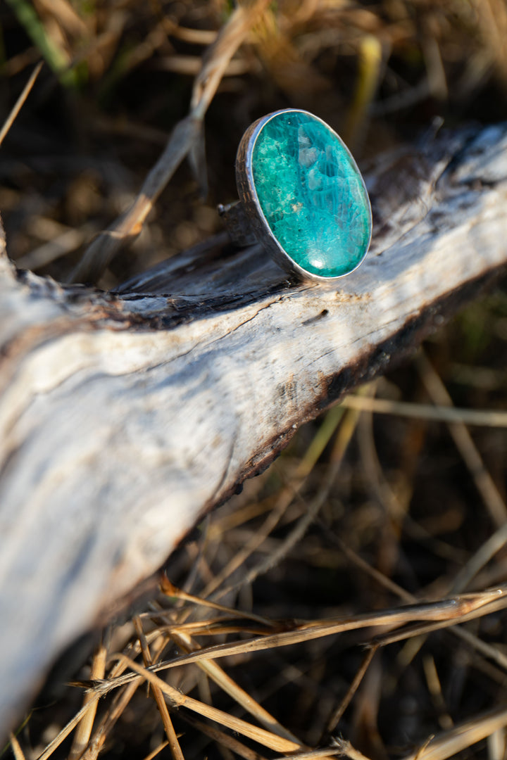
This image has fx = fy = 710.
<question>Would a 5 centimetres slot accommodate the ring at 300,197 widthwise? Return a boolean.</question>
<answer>True</answer>
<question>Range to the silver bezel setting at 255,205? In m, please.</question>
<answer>Roughly 0.103 metres from the viewpoint.</answer>
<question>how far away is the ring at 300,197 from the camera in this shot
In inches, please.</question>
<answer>Looks like 4.3 inches.</answer>
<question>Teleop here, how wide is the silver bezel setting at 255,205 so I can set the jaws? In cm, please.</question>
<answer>Probably around 1.8 centimetres.</answer>
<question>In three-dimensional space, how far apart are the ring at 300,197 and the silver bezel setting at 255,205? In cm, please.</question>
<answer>Straight line: 0.9 centimetres.</answer>
